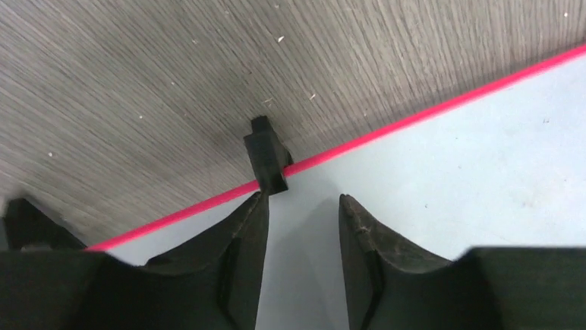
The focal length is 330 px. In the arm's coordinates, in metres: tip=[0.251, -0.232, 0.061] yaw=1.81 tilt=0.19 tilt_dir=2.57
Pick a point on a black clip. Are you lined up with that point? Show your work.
Black clip: at (269, 154)
Where the gripper would land: (291, 135)
Offset right in the picture ≈ -0.013 m
Offset up in the picture ≈ 0.004 m
Picture right, in the arm's axes = (cos(yaw), sin(yaw)) = (cos(1.81), sin(1.81)) = (-0.237, 0.972)
Picture up, in the arm's axes = (-sin(yaw), cos(yaw)) = (-0.972, -0.237)
Move = offset right × picture right + offset up × picture up = -0.013 × (-0.237, 0.972) + 0.004 × (-0.972, -0.237) = (-0.001, -0.014) m
New position = tip + move = (0.251, -0.232) + (-0.001, -0.014) = (0.250, -0.246) m
Distance to move = √((-0.001)² + (-0.014)²) = 0.014 m
Lined up (within 0.02 m)? 0.014 < 0.02, so yes
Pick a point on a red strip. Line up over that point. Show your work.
Red strip: at (564, 58)
Where the gripper would land: (291, 135)
Offset right in the picture ≈ 0.152 m
Offset up in the picture ≈ 0.035 m
Picture right, in the arm's axes = (cos(yaw), sin(yaw)) = (cos(1.81), sin(1.81)) = (-0.237, 0.972)
Picture up, in the arm's axes = (-sin(yaw), cos(yaw)) = (-0.972, -0.237)
Move = offset right × picture right + offset up × picture up = 0.152 × (-0.237, 0.972) + 0.035 × (-0.972, -0.237) = (-0.070, 0.139) m
New position = tip + move = (0.251, -0.232) + (-0.070, 0.139) = (0.181, -0.093) m
Distance to move = √((-0.070)² + 0.139²) = 0.156 m
Lined up to begin with (within 0.02 m)? 0.156 ≥ 0.02, so no
